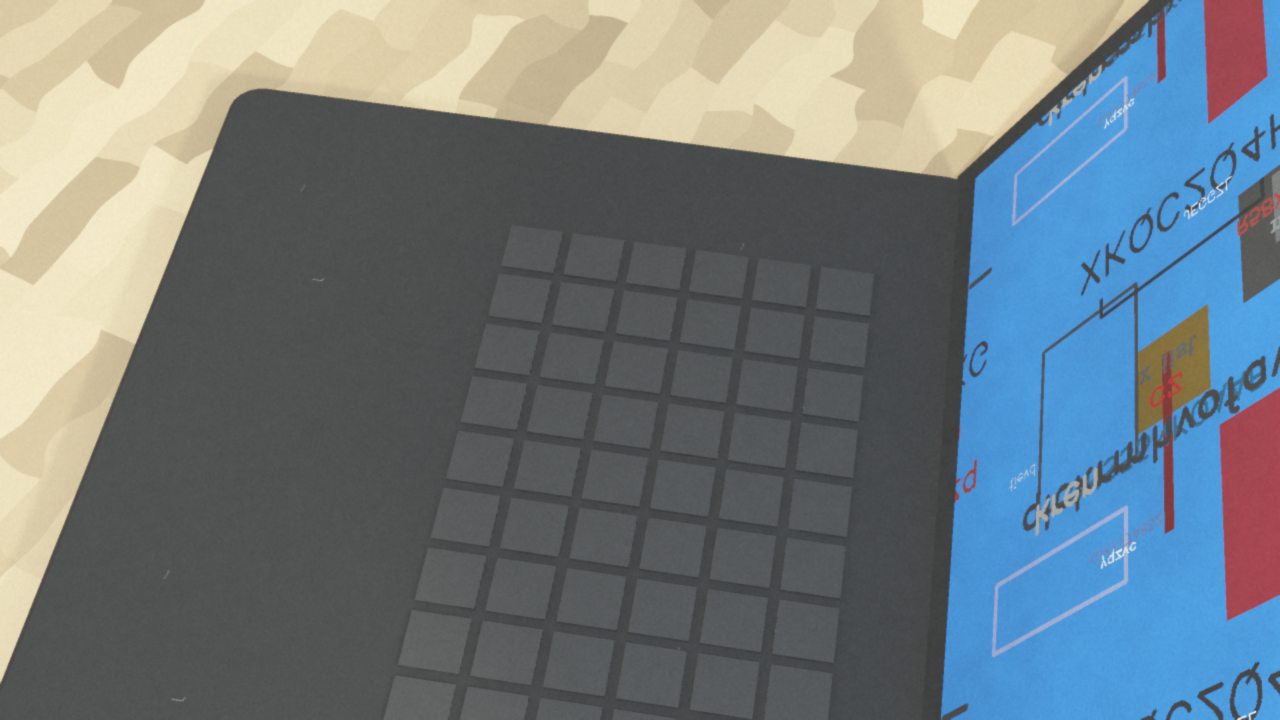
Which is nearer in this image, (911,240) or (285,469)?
(285,469)

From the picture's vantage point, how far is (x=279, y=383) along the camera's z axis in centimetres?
51.2

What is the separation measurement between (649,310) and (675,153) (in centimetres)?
6.4

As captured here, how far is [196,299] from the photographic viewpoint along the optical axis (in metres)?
0.53

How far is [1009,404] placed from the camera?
0.48 meters

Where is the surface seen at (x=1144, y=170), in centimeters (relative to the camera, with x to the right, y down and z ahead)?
(13.0, -4.9, 46.1)

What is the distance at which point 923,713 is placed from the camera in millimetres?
456

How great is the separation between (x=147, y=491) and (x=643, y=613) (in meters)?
0.14

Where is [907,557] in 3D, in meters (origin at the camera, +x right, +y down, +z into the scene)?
(0.072, 0.053, 0.483)

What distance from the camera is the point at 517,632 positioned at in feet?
1.53

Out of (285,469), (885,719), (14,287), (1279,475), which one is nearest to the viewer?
(1279,475)

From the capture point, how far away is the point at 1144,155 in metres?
0.46

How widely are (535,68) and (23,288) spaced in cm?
18.0

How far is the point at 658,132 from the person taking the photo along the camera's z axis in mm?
587

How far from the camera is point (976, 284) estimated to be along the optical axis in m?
0.52

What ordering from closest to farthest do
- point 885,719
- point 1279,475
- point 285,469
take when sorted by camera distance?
point 1279,475, point 885,719, point 285,469

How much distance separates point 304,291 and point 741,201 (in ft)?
0.45

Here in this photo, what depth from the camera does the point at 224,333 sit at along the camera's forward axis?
52.2 cm

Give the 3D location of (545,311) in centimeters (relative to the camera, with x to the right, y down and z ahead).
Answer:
(-2.8, -1.4, 52.9)

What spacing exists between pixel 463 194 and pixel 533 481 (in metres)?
0.11

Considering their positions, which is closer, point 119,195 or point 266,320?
point 266,320

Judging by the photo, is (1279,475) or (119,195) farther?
(119,195)

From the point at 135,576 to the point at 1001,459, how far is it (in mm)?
231
